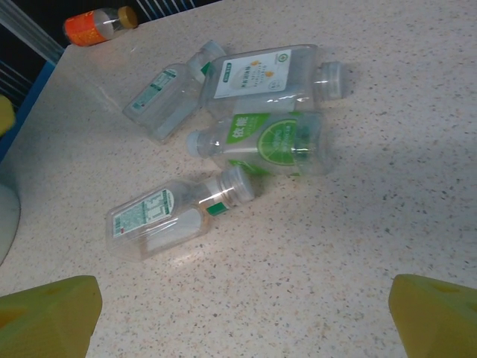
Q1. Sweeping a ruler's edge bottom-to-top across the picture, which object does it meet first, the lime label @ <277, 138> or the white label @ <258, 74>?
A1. the lime label

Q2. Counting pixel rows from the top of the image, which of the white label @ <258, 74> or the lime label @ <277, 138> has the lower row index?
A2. the white label

